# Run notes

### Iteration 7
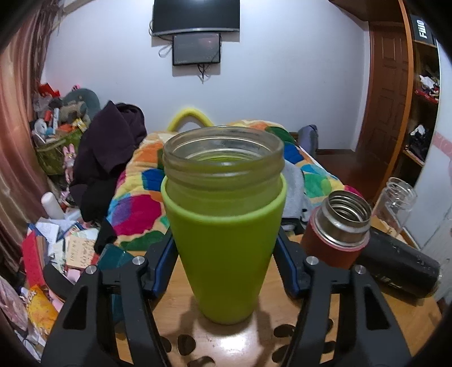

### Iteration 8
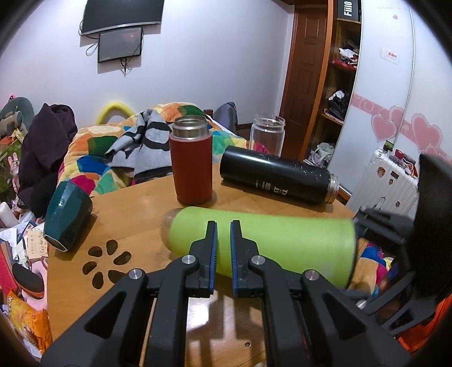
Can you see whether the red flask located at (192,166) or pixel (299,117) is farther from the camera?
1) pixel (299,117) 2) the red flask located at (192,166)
1
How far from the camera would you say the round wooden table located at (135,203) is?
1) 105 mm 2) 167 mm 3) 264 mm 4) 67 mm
3
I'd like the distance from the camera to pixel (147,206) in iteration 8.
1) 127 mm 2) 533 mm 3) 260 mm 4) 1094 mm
3
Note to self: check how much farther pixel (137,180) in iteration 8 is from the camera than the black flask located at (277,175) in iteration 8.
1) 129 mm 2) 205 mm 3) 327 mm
1
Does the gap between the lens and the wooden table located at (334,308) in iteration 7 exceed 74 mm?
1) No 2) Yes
2
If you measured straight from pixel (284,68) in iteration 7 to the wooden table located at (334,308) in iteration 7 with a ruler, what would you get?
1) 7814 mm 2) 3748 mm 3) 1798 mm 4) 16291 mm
3
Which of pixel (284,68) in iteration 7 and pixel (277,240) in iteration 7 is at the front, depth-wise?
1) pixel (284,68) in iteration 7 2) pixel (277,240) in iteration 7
2
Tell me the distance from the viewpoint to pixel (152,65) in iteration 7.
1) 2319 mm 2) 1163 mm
2
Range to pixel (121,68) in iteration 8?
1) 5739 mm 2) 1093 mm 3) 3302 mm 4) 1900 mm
2
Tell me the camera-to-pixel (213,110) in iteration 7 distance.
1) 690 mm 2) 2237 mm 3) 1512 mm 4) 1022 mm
3
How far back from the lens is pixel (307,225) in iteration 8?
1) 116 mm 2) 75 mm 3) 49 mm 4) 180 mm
1
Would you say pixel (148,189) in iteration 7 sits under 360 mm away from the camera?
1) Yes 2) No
2
